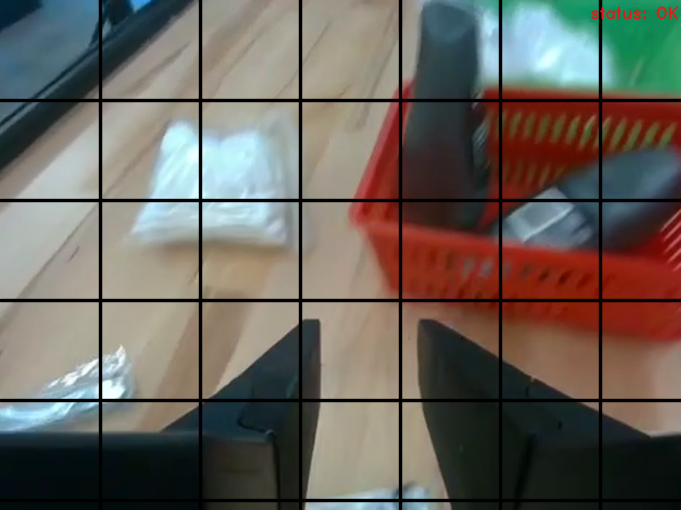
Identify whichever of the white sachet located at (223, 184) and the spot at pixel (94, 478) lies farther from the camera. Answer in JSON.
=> {"answer": "white sachet located at (223, 184)"}
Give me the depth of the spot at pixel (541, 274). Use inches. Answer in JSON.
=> {"answer_in": 6.7}
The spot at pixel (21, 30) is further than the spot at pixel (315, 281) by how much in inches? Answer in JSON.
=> {"answer_in": 99.5}
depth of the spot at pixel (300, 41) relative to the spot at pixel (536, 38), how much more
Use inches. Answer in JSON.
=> {"answer_in": 6.3}
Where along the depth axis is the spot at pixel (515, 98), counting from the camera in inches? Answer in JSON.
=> {"answer_in": 9.1}
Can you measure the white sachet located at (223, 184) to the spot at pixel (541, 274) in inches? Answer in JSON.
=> {"answer_in": 6.5}
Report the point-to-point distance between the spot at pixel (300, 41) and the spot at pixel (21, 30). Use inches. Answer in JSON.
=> {"answer_in": 127.5}
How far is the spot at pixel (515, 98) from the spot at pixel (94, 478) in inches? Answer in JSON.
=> {"answer_in": 9.6}
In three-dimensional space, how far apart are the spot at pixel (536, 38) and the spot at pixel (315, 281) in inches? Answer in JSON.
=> {"answer_in": 7.4}
